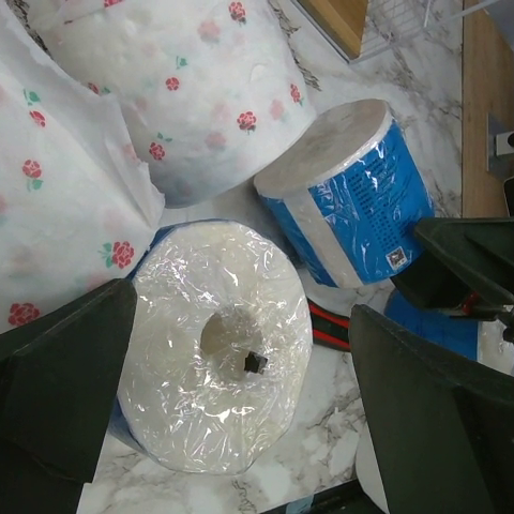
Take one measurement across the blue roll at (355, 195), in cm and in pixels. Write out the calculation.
Actual span ≈ 10.2 cm
Endpoints: (283, 232), (415, 166)
Apparent span = sqrt((415 - 283)^2 + (232 - 166)^2) = 148 px
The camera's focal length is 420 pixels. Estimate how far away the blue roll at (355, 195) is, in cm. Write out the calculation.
Distance = focal length * actual span / apparent span = 420 * 10.2 / 148 = 28.9 cm
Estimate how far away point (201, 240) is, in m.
0.173
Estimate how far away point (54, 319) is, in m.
0.111
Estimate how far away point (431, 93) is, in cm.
56.9
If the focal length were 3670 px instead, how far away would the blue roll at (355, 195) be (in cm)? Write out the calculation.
Distance = focal length * actual span / apparent span = 3670 * 10.2 / 148 = 252.9 cm
